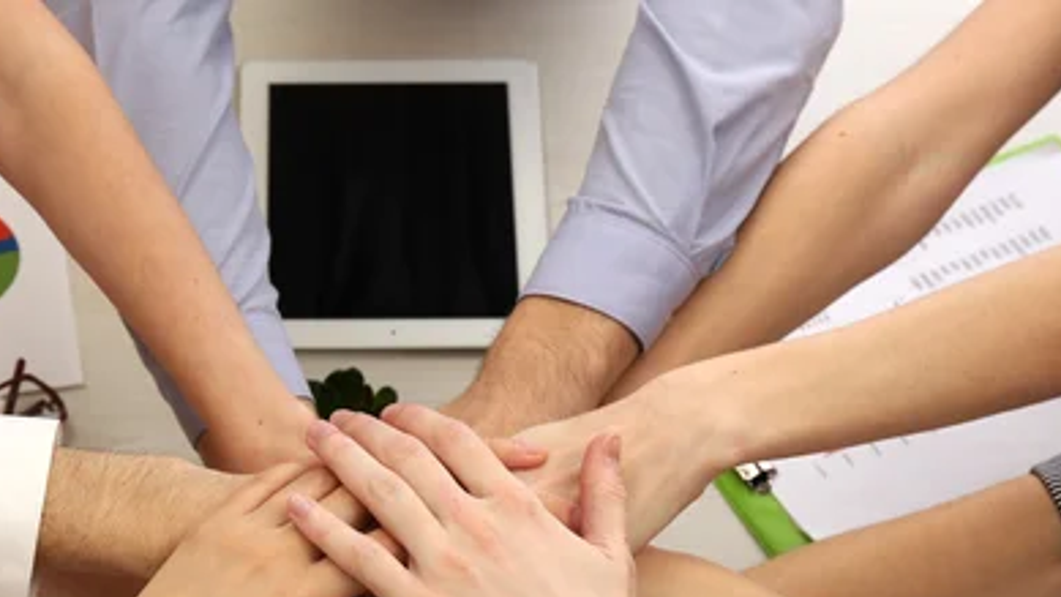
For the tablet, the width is 18 centimeters.
